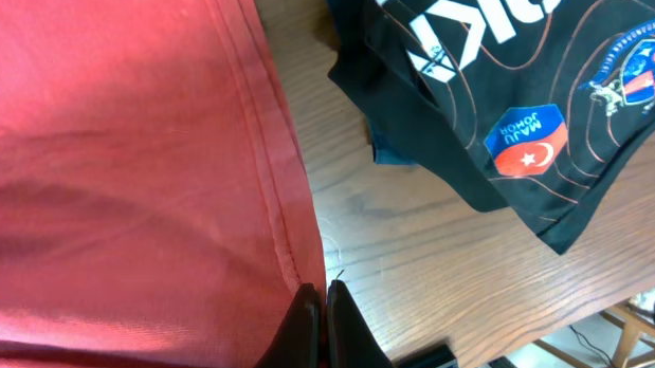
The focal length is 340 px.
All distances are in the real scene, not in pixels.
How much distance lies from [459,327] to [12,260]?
0.387 m

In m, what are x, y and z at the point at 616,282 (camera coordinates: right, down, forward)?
(0.339, 0.116, 0.407)

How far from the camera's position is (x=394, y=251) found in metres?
0.308

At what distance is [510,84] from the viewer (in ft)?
0.532

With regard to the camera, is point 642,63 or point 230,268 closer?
point 642,63

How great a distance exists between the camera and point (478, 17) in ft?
0.495

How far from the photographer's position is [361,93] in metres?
0.191

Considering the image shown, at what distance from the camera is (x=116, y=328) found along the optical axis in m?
0.213

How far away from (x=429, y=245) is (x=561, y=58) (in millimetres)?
197

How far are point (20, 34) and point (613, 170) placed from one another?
34.2 cm

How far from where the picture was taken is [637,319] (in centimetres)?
109.7

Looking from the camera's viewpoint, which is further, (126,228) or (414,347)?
(414,347)

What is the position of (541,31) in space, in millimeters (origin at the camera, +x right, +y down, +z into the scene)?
(93, -67, 150)

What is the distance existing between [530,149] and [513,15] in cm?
6.5

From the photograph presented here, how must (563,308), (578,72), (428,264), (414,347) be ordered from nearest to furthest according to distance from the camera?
1. (578,72)
2. (428,264)
3. (414,347)
4. (563,308)

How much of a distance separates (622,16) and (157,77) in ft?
0.794

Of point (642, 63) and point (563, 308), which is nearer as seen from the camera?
point (642, 63)

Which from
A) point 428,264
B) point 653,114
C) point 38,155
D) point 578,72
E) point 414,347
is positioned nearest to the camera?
point 578,72

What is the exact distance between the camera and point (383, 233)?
0.298 metres

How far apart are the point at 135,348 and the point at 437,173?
222 millimetres

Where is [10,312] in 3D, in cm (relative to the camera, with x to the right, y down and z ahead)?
(-20.3, 8.2, 21.4)

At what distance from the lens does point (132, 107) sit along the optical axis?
0.213 m

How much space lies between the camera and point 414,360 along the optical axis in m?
0.363
